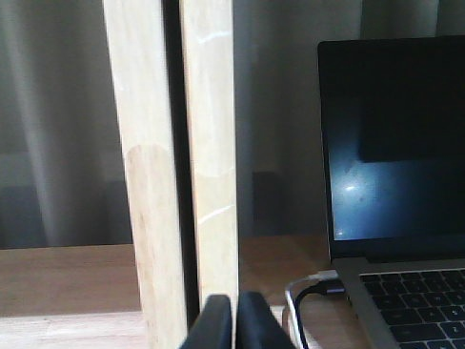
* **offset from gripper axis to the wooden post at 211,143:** 0.006 m left, 0.035 m up
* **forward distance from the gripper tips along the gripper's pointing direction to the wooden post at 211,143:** 0.050 m
